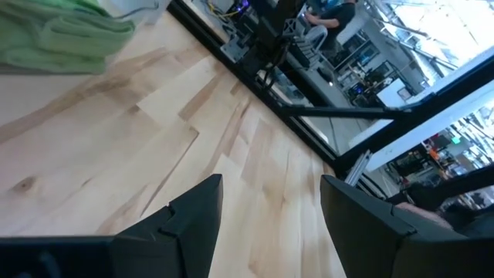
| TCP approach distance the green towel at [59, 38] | 14cm. |
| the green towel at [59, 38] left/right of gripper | Left. |
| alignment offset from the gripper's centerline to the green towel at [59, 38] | 18cm left, then 7cm up. |
